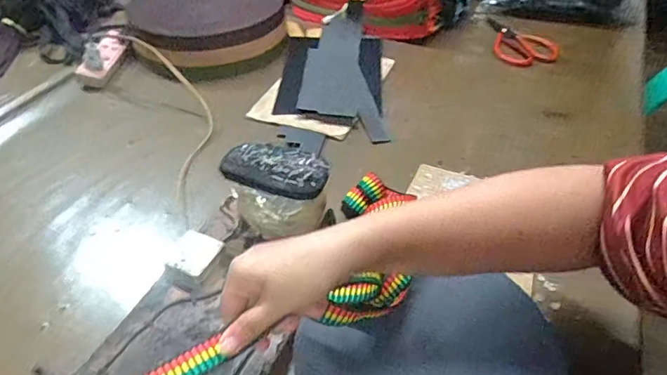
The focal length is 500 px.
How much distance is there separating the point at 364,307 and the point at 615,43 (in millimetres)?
690

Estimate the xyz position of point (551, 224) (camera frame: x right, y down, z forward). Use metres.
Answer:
(0.161, 0.027, 0.368)

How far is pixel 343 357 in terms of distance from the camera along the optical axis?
0.426m

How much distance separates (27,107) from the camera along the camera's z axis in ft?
2.474

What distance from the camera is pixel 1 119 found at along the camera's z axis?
732mm

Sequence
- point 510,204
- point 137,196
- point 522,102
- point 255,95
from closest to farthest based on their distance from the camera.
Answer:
point 510,204
point 137,196
point 255,95
point 522,102

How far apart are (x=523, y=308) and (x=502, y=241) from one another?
0.376 feet

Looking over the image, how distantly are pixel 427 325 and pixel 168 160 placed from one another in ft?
1.326

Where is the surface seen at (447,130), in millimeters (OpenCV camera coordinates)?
(225, -113, 981)

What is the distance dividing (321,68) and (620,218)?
56.0 centimetres

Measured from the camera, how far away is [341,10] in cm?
88.4

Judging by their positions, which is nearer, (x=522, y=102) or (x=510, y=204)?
(x=510, y=204)

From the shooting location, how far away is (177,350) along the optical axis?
1.424ft

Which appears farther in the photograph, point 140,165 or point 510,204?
point 140,165

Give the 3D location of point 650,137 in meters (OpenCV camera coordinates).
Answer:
(0.564, -0.088, 0.886)

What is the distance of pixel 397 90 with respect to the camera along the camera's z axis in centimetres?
95.3

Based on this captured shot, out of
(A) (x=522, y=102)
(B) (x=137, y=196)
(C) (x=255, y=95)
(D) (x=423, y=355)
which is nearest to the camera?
(D) (x=423, y=355)

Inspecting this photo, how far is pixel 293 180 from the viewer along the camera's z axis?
0.445 meters

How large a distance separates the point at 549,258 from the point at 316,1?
71.1cm

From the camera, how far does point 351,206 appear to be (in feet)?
1.810

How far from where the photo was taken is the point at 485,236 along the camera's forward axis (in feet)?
1.216

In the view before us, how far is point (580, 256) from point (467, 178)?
9.27 inches

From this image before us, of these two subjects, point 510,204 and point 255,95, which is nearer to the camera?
point 510,204
